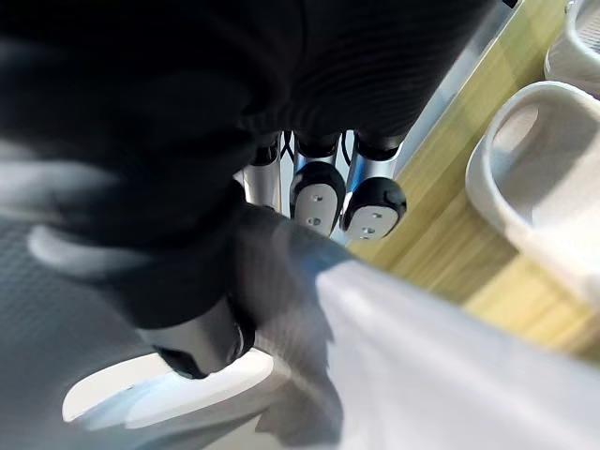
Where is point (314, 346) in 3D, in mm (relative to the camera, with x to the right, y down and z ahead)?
(6, 29, 74)

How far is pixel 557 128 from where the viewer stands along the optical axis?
0.18 m

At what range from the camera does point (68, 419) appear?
0.07 metres

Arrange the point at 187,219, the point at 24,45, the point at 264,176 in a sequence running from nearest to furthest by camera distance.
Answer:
1. the point at 24,45
2. the point at 187,219
3. the point at 264,176

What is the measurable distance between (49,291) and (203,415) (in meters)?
0.05

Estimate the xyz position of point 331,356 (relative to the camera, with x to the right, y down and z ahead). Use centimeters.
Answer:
(1.0, 3.0, 7.1)

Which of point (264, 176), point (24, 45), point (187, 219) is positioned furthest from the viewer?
point (264, 176)

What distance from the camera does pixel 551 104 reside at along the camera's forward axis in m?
0.17

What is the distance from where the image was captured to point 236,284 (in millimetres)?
81

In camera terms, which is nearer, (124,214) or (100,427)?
(124,214)

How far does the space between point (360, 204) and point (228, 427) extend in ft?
0.28

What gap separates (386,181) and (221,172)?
0.252 ft

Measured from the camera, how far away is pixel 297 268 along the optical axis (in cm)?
7.0

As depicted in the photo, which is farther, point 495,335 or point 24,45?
point 495,335

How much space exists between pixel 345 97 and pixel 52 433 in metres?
0.10

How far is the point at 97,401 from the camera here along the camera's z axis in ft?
0.23

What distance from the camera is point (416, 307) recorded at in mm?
64

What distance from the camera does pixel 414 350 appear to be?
2.39 inches

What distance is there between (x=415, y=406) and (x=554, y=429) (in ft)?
0.08

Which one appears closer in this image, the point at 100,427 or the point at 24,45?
the point at 24,45

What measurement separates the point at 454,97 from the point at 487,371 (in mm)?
305

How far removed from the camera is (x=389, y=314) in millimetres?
64

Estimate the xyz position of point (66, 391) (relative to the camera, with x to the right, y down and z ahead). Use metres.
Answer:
(-0.052, 0.036, 0.064)
